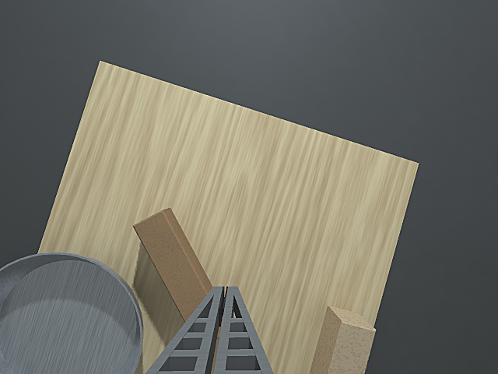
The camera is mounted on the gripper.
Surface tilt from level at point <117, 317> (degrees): 0
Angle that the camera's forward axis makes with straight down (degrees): 5
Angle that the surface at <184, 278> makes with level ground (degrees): 0
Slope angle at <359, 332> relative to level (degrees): 0
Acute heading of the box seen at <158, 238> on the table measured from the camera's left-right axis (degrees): 62
